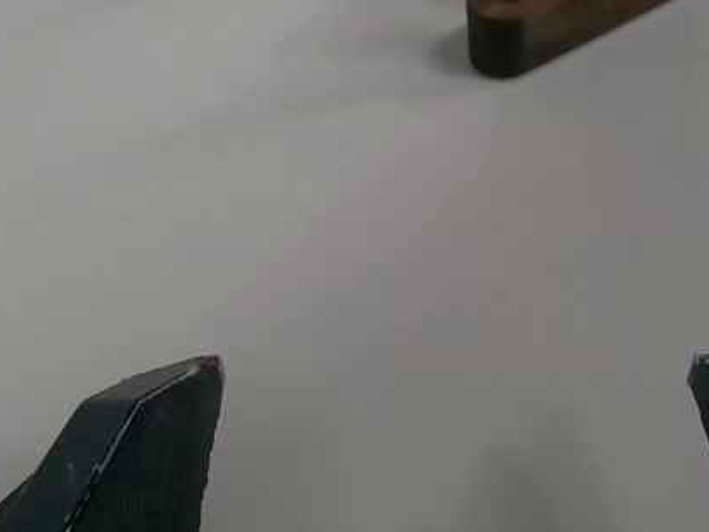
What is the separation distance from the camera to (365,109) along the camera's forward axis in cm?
20.2

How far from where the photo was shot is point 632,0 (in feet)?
0.678

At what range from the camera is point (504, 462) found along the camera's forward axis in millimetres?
121

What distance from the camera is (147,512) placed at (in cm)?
7.3

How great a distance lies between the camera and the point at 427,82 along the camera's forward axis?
0.206 m

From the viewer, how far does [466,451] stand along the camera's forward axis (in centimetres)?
12.4

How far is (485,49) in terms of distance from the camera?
0.201m

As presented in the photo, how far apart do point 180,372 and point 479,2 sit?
15.5cm

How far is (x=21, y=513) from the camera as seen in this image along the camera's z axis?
0.061 metres

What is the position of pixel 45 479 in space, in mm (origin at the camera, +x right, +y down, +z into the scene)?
(-29, 20, 65)

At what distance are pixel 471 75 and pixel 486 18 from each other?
0.017m

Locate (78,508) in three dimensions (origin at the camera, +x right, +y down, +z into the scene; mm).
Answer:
(-25, 22, 61)

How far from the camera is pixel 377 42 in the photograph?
0.223 meters

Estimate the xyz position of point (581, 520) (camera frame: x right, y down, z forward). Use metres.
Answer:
(0.039, 0.043, 0.110)
